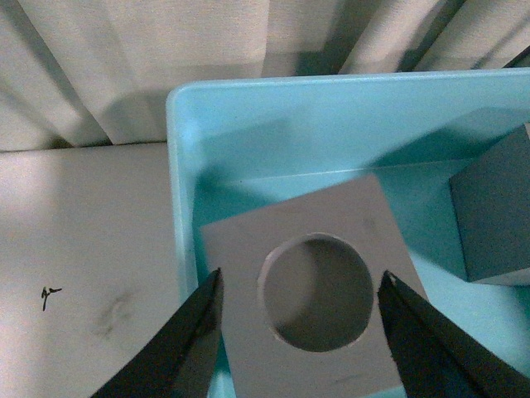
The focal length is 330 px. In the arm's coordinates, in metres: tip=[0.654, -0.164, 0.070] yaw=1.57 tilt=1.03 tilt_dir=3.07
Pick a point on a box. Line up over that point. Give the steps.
Box: at (254, 144)
Where the gripper would land: (268, 307)
Error right in the picture ≈ -0.006 m
Error up in the picture ≈ 0.113 m
Picture right, in the arm's axes = (cos(yaw), sin(yaw)) = (cos(1.57), sin(1.57)) = (0.001, 1.000)
Picture up, in the arm's axes = (-sin(yaw), cos(yaw)) = (-1.000, 0.001)
Move = error right × picture right + error up × picture up = -0.006 × (0.001, 1.000) + 0.113 × (-1.000, 0.001) = (-0.113, -0.006) m
Target = tip + move = (0.654, -0.164) + (-0.113, -0.006) = (0.541, -0.170) m
Length of the move = √((-0.113)² + (-0.006)²) = 0.113 m
Lined up before moving (within 0.02 m)? 0.113 ≥ 0.02, so no
